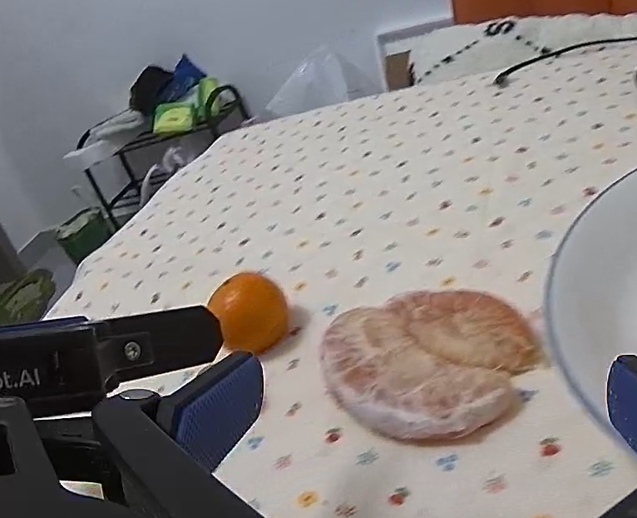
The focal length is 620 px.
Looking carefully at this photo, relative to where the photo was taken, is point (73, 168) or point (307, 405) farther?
point (73, 168)

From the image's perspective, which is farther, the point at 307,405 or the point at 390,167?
the point at 390,167

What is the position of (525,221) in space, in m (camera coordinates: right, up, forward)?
(0.111, 0.020, 0.322)

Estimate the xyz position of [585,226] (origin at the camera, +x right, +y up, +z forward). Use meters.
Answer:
(0.108, 0.013, 0.235)

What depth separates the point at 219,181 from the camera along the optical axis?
55.2 cm

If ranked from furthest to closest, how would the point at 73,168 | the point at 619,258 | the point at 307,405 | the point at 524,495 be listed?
the point at 73,168 > the point at 307,405 > the point at 619,258 > the point at 524,495

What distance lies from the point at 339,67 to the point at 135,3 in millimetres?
850

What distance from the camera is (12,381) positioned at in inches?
5.52

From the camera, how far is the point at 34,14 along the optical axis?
7.000ft

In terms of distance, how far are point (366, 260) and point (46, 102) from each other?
7.886 feet

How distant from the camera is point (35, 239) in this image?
277.4 centimetres

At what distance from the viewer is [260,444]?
262mm

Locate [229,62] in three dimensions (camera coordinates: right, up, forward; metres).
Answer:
(-0.311, 0.646, 1.995)

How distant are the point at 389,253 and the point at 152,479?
0.284 m

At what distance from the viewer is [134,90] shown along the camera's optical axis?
2008mm

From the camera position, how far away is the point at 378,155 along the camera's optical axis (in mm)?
469

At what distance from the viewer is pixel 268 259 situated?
1.293ft

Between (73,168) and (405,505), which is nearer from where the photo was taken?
(405,505)

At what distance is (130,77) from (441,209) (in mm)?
2047

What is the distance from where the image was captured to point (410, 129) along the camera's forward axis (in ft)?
1.613

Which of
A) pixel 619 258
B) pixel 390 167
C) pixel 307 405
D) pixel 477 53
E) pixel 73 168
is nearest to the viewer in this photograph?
pixel 619 258

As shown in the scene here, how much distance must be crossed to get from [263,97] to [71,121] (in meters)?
0.900

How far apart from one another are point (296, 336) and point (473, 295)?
0.333ft
